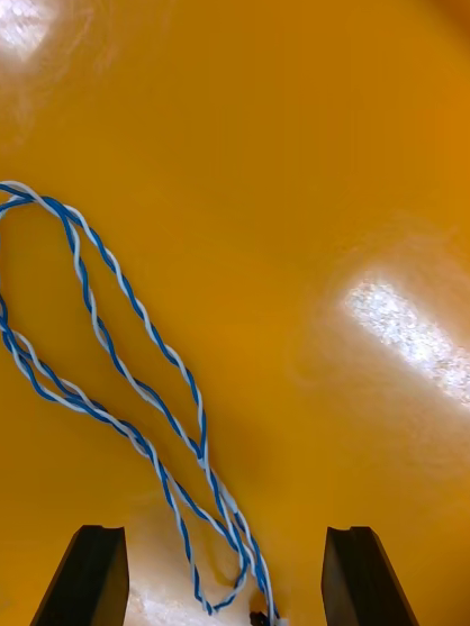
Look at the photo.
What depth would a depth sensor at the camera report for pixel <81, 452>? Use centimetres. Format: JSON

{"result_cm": 12.0}

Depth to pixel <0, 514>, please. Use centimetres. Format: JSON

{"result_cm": 12.1}

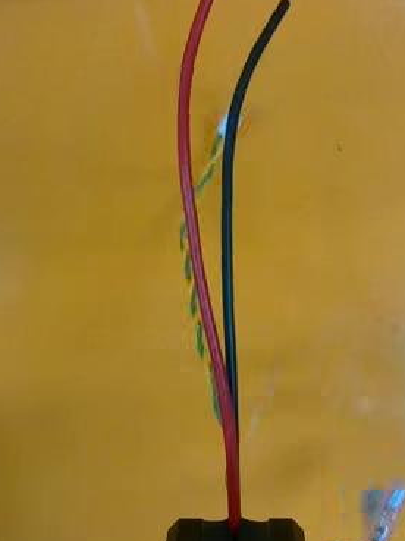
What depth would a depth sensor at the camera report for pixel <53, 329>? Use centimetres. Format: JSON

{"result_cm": 17.1}

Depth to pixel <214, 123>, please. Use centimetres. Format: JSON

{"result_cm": 14.9}

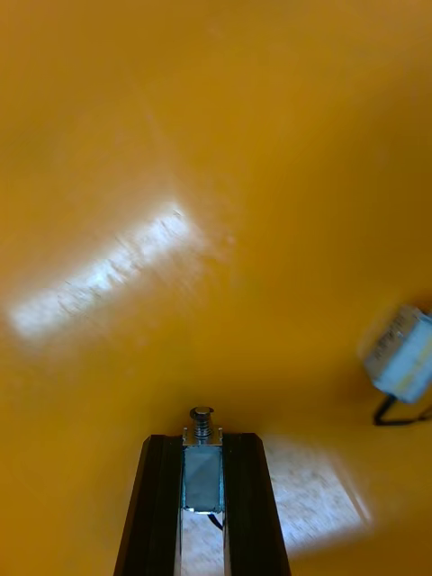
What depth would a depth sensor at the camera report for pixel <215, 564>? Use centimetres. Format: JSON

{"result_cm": 11.1}

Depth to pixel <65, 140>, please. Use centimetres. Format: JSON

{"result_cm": 9.2}

